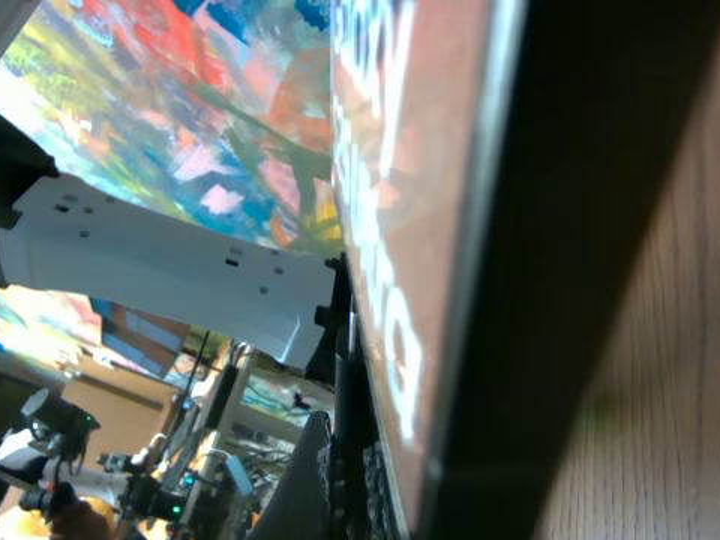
Q1. From where this photo was taken, how far away is point column 215, row 129 in centimeters? Answer in JSON.
A1. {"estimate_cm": 102.8}

Q2. From where this photo was taken, how far away is point column 710, row 446 in centimeters? Answer in JSON.
A2. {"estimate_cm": 24.2}

Q3. From where this photo was taken, how far away is point column 254, row 149 in centimeters? Answer in JSON.
A3. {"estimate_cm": 105.5}

Q4. From where this photo was taken, how far away is point column 135, row 38 in centimeters? Answer in JSON.
A4. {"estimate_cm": 87.3}

Q5. From where this photo was taken, how far away is point column 713, row 237 in centimeters? Answer in JSON.
A5. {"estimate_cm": 28.6}

